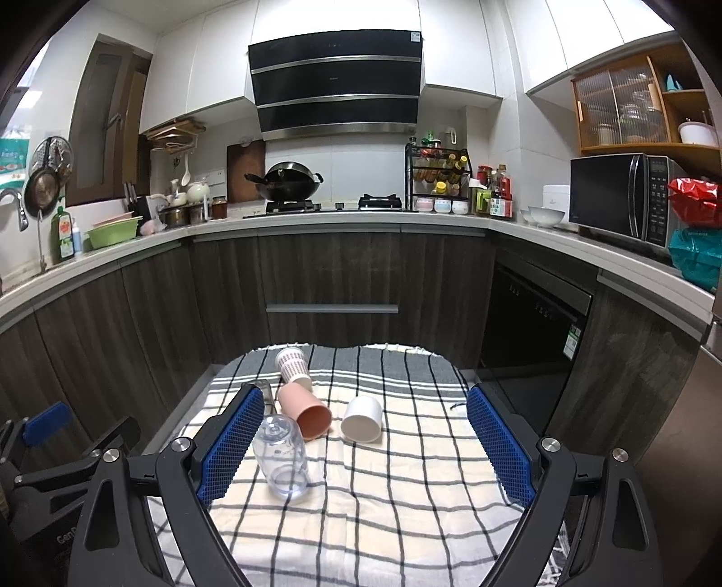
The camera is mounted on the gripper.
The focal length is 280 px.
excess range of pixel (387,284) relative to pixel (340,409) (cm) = 63.5
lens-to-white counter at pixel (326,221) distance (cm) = 105.0
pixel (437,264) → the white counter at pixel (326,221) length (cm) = 49.0
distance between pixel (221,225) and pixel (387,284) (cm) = 77.4
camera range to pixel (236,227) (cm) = 105.9
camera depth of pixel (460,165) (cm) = 128.7
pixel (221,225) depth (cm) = 105.6
